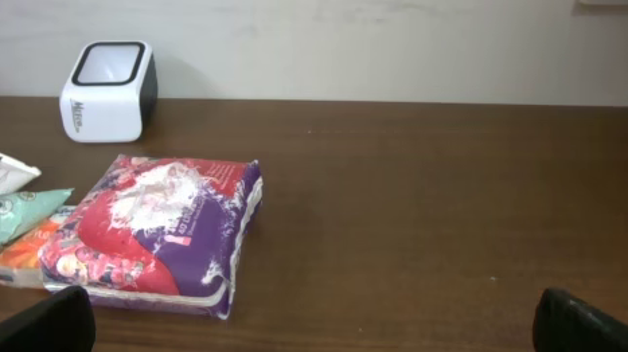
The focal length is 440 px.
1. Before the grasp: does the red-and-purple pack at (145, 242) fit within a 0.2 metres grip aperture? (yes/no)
yes
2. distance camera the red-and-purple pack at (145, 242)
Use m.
0.276 metres
